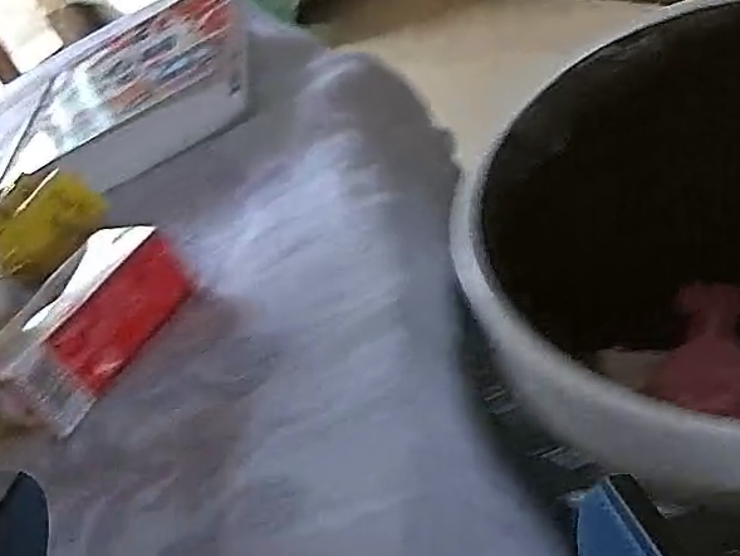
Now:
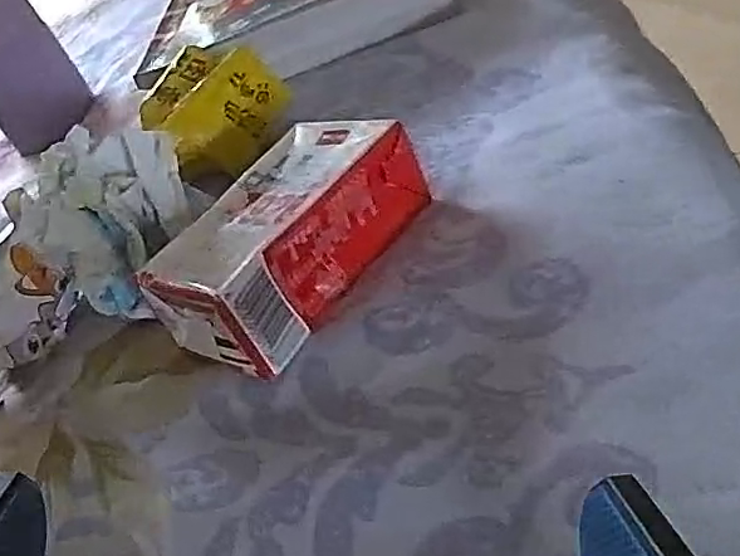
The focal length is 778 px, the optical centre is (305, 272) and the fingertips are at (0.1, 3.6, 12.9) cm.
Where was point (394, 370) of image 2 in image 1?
[146, 427]
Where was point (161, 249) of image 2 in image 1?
out of view
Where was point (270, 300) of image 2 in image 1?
[55, 378]
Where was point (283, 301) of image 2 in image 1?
[67, 379]
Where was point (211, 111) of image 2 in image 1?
[38, 225]
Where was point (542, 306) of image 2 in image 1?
[248, 371]
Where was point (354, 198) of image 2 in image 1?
[122, 294]
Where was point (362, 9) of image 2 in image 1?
[164, 123]
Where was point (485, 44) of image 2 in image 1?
[261, 147]
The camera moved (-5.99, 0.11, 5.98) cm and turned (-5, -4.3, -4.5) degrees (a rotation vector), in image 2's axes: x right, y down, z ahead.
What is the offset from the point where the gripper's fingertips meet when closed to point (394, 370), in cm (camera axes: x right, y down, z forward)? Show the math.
Same point in image 1: (146, 427)
Lens distortion: small
With the camera's turn undone = (146, 427) rotated by (5, 4.3, 4.5) degrees = (199, 346)
Shift in x = 199 − 394 = -195 px
Pixels from centre = 199 − 305 = -106 px
Depth = (focal length × move right − pixels from centre × move ahead) ÷ shift = (778 × (-5.99) − (-106) × 5.98) ÷ (-195) = (-4660.22 − (-633.88)) ÷ (-195) = -4026.34 ÷ (-195) = 20.6 cm
Right of the camera = (x − centre x) × depth ÷ focal length = (394 − 305) × 20.6 ÷ 778 = 2.4 cm
Down from the camera = (y − centre y) × depth ÷ focal length = (370 − 272) × 20.6 ÷ 778 = 2.6 cm
Offset = (right, down, depth) − fingertips = (2.4, 2.6, 20.6) − (0.1, 3.6, 12.9) = (2.3, -1.0, 7.7) cm
Between the fingers? no
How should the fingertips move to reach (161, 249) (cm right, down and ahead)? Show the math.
Same point in image 1: out of view, so can't triangulate
Depth by eye ≈ 25.6 cm
Right of the camera = (x − centre x) × depth ÷ focal length = (161 − 305) × 25.6 ÷ 778 = -4.7 cm
Down from the camera = (y − centre y) × depth ÷ focal length = (249 − 272) × 25.6 ÷ 778 = -0.8 cm
Offset = (right, down, depth) − fingertips = (-4.7, -0.8, 25.6) − (0.1, 3.6, 12.9) = (-4.8, -4.4, 12.7) cm
Between the fingers? no
